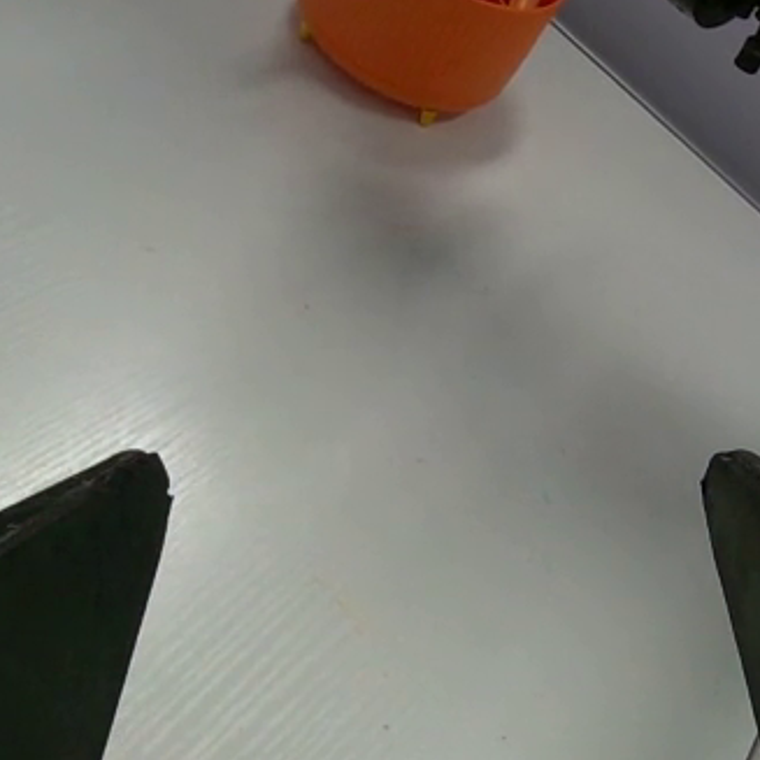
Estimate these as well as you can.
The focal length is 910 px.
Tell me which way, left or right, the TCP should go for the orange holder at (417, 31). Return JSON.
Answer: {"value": "left"}
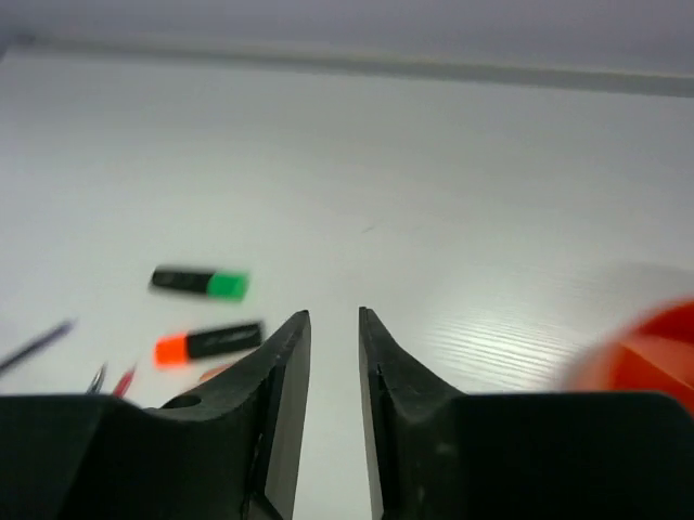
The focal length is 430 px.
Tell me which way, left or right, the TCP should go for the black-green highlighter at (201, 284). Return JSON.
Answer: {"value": "left"}
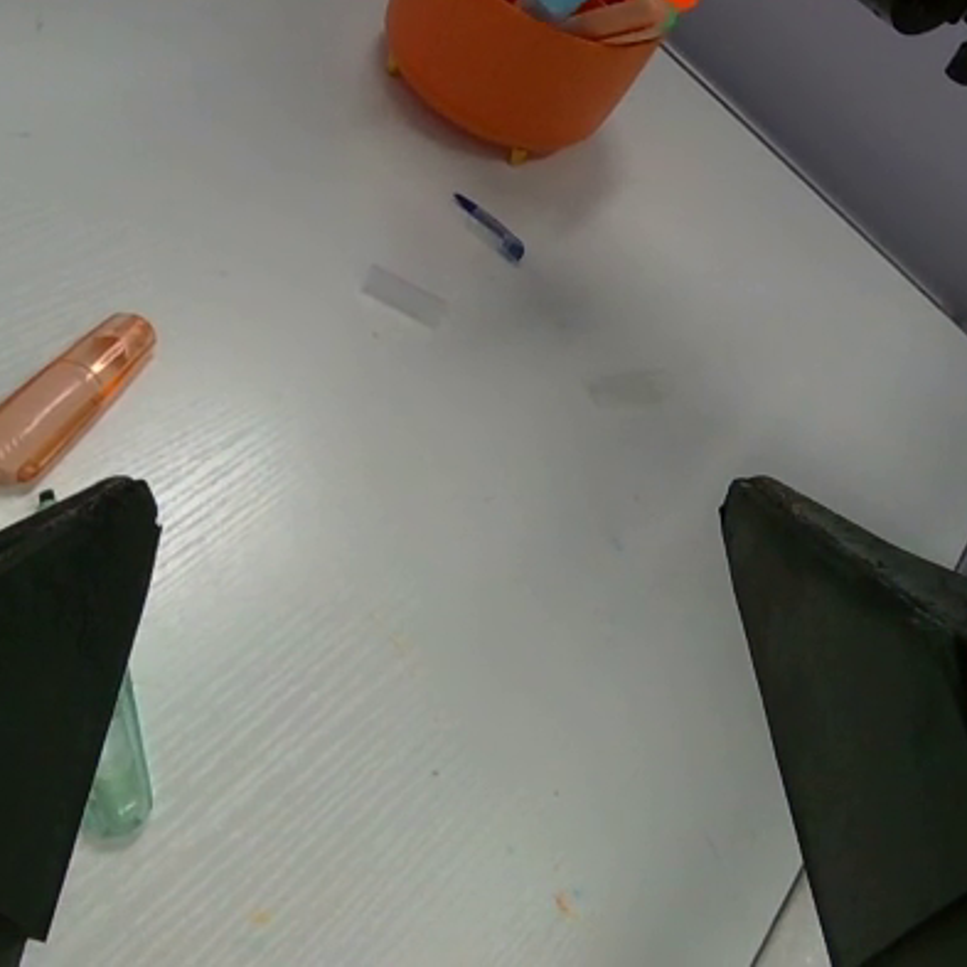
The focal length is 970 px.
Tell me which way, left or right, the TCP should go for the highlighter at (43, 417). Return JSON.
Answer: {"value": "left"}
